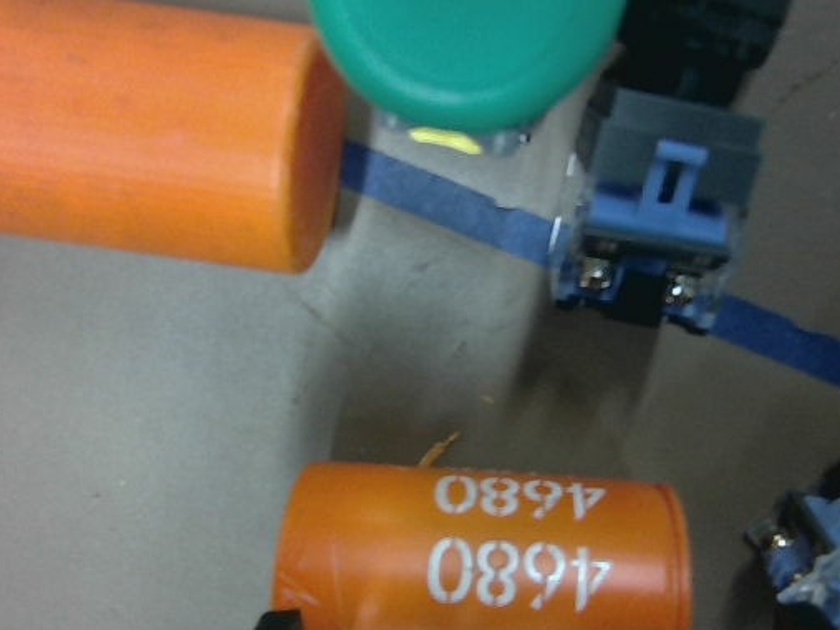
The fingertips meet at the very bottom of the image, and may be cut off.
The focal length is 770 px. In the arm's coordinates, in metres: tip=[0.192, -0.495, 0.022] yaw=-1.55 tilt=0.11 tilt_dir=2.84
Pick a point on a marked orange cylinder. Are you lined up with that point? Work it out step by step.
Marked orange cylinder: pixel (484, 586)
Going straight down, the gripper lands at: (531, 623)
Error right in the picture ≈ -0.009 m
Error up in the picture ≈ 0.018 m
Picture right, in the arm's axes = (cos(yaw), sin(yaw)) = (cos(-1.55), sin(-1.55)) = (0.021, -1.000)
Picture up, in the arm's axes = (-sin(yaw), cos(yaw)) = (1.000, 0.021)
Move = error right × picture right + error up × picture up = -0.009 × (0.021, -1.000) + 0.018 × (1.000, 0.021) = (0.018, 0.009) m
New position = tip + move = (0.192, -0.495) + (0.018, 0.009) = (0.210, -0.486) m
Length of the move = √(0.018² + 0.009²) = 0.02012 m
Lined up (within 0.02 m)? 0.02012 ≥ 0.02, so no
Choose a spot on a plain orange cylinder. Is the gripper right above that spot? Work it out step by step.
Plain orange cylinder: pixel (120, 120)
Going straight down, the gripper lands at: (531, 623)
Error right in the picture ≈ -0.066 m
Error up in the picture ≈ 0.101 m
Picture right, in the arm's axes = (cos(yaw), sin(yaw)) = (cos(-1.55), sin(-1.55)) = (0.021, -1.000)
Picture up, in the arm's axes = (-sin(yaw), cos(yaw)) = (1.000, 0.021)
Move = error right × picture right + error up × picture up = -0.066 × (0.021, -1.000) + 0.101 × (1.000, 0.021) = (0.100, 0.068) m
New position = tip + move = (0.192, -0.495) + (0.100, 0.068) = (0.292, -0.427) m
Length of the move = √(0.100² + 0.068²) = 0.121 m
Lined up (within 0.02 m)? 0.121 ≥ 0.02, so no
